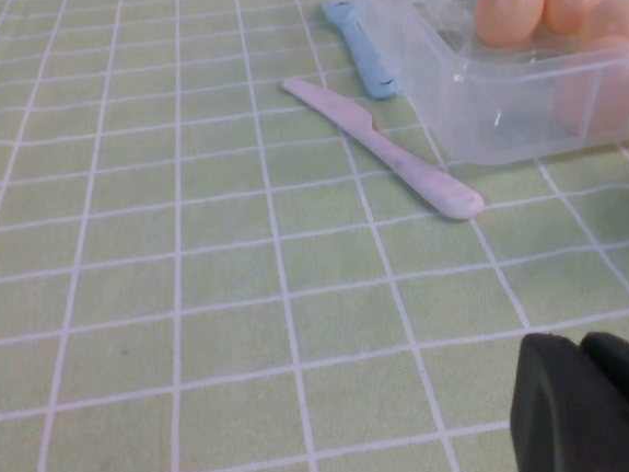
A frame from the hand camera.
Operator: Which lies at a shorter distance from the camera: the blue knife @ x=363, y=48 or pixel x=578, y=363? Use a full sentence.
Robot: Comparing the blue knife @ x=363, y=48 with pixel x=578, y=363, the nearer to the camera is pixel x=578, y=363.
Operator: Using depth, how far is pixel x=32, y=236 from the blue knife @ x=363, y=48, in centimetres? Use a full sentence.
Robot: Measured in 3D, the distance from pixel x=32, y=236 to the blue knife @ x=363, y=48 is 23.7 centimetres.
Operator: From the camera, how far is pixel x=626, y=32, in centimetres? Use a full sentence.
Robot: Looking through the camera, pixel x=626, y=32 is about 37.3 centimetres away.
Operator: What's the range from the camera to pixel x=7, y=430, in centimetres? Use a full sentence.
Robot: Pixel x=7, y=430 is at a depth of 25.4 centimetres.
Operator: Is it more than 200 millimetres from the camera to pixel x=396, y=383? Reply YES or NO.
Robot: YES
